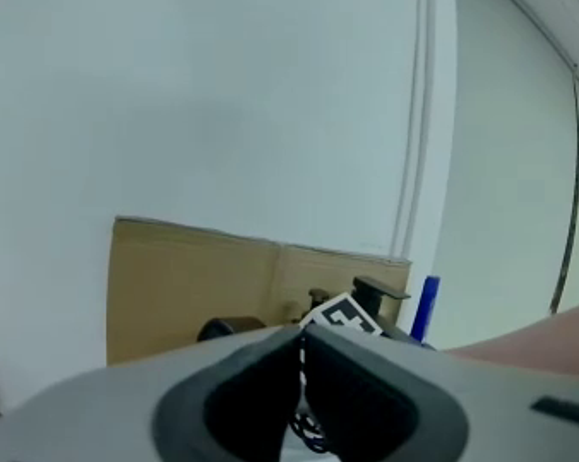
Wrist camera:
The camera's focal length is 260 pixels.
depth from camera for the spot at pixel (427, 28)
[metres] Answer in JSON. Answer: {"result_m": 0.521}
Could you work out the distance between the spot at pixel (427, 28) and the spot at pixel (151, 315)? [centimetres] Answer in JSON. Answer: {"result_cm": 94.0}
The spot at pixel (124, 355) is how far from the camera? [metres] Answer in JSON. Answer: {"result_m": 0.426}
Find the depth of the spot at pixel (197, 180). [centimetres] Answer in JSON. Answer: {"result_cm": 44.1}
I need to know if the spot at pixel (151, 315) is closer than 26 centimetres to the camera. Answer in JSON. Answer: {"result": false}
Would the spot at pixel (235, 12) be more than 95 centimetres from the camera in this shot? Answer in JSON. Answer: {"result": false}
